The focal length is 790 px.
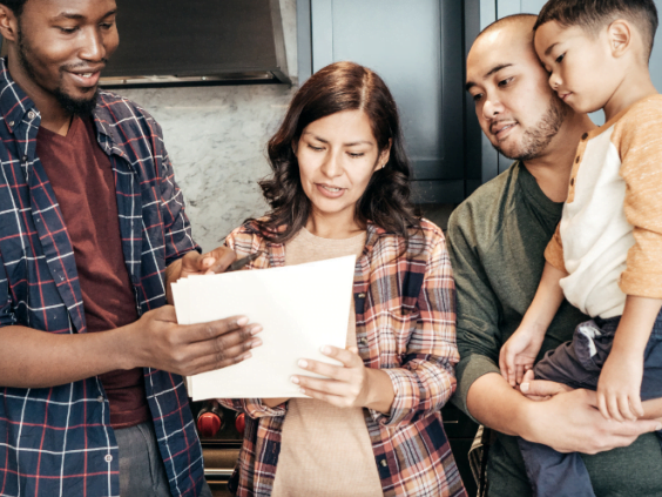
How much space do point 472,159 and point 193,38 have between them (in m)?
0.90

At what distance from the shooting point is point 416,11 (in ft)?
8.01

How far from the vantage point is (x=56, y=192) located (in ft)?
4.18

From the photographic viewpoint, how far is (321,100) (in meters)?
1.48

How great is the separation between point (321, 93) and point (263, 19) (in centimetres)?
86

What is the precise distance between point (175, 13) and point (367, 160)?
3.44 feet

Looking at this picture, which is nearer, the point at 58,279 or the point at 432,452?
the point at 58,279

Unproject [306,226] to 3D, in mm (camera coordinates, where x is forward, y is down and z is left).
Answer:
(1552, -43, 49)

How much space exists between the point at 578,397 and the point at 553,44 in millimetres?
592

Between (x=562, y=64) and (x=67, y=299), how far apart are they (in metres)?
0.91

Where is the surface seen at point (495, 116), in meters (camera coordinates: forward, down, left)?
(1.52, -0.24, -0.30)

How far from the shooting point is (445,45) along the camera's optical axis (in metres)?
2.46

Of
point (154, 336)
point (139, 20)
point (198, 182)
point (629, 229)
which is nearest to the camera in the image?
point (154, 336)

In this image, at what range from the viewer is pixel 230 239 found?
5.11 ft

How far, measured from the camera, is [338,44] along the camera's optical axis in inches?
96.3

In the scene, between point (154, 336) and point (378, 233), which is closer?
point (154, 336)

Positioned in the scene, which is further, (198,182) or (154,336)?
(198,182)

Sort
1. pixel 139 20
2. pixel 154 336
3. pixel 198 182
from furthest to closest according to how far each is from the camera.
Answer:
1. pixel 198 182
2. pixel 139 20
3. pixel 154 336

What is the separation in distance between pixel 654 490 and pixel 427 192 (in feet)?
4.20

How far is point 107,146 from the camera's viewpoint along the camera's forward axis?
1.34 meters

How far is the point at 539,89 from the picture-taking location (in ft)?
4.95

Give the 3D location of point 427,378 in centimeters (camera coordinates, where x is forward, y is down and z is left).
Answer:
(137, 22, -16)

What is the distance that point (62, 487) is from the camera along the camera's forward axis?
3.65 feet
